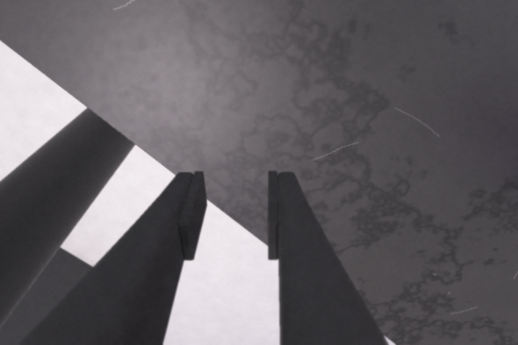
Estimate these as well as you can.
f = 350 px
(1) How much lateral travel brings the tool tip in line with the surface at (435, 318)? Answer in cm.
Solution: 13.1 cm right, roughly.
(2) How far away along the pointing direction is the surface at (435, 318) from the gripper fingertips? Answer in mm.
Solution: Still 82 mm.
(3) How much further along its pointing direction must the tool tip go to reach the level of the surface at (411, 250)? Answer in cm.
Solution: Roughly 8.3 cm ahead of the tips.
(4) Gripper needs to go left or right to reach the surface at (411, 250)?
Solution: Should be right.
